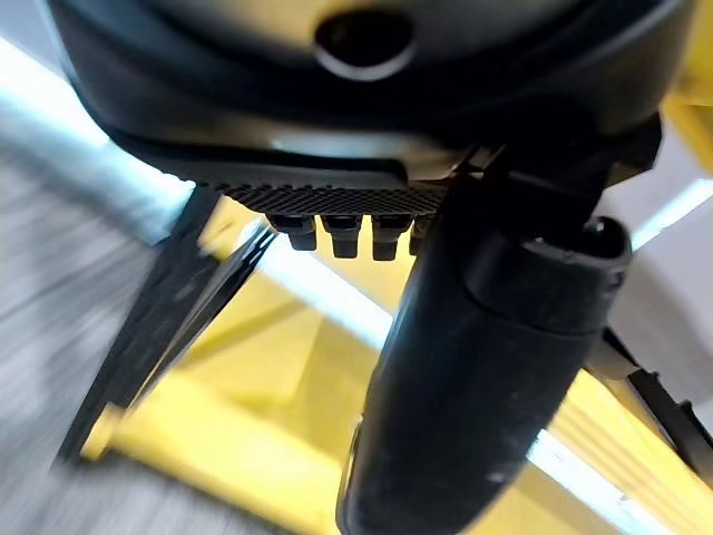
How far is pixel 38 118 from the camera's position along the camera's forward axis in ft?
2.125

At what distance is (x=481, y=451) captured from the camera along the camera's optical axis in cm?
7.2

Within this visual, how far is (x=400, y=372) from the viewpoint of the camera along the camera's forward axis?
0.074 meters

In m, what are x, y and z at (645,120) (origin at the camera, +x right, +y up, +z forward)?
(0.044, 0.026, 0.053)

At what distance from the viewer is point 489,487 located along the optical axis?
7.5 centimetres

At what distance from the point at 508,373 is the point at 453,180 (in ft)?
0.127

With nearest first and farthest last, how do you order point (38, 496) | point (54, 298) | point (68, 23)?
point (68, 23), point (38, 496), point (54, 298)

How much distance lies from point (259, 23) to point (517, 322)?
2.34 inches

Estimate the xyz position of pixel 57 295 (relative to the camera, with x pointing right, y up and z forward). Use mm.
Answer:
(-495, -18, 528)

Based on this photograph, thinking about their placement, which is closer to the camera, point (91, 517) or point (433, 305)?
point (433, 305)

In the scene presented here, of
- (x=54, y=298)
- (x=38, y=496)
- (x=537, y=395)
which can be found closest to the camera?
(x=537, y=395)

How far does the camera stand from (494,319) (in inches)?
2.41

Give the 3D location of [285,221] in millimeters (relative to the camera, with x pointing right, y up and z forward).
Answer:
(-29, 21, 114)

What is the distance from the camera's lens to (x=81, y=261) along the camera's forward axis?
580 mm

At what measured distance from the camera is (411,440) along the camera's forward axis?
0.252ft

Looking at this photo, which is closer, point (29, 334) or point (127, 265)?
point (29, 334)

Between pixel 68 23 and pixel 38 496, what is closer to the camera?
pixel 68 23

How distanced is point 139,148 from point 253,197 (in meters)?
0.026

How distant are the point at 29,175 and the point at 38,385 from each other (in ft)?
1.275

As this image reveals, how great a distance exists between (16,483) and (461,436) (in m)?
0.584

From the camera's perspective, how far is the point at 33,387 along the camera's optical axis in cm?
44.9

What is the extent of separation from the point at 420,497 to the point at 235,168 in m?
0.081

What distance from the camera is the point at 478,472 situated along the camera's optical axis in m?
0.074
